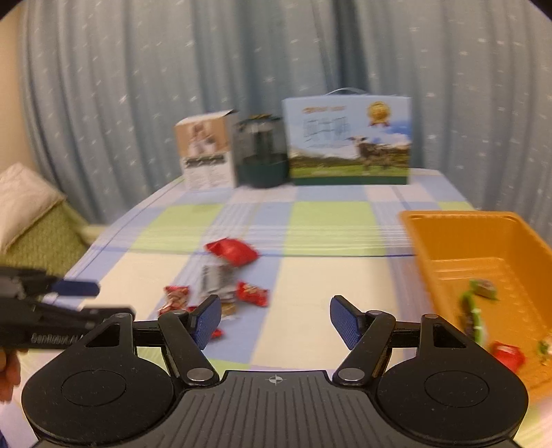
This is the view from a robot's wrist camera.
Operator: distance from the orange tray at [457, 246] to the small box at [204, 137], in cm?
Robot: approximately 55.9 cm
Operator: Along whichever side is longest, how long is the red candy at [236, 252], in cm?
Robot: approximately 5.8 cm
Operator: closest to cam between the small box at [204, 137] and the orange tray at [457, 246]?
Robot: the orange tray
